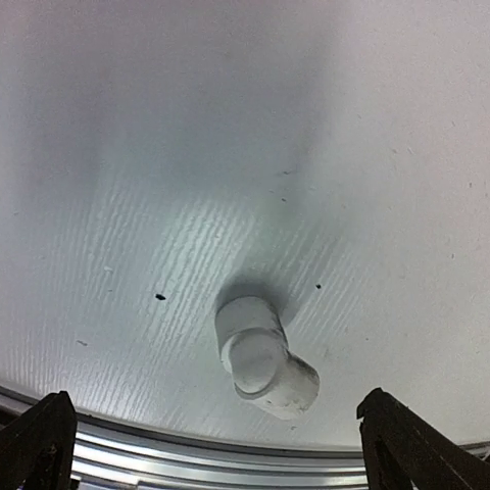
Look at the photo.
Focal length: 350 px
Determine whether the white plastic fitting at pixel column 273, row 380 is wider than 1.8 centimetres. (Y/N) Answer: Y
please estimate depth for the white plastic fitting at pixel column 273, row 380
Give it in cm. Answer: 15.1 centimetres
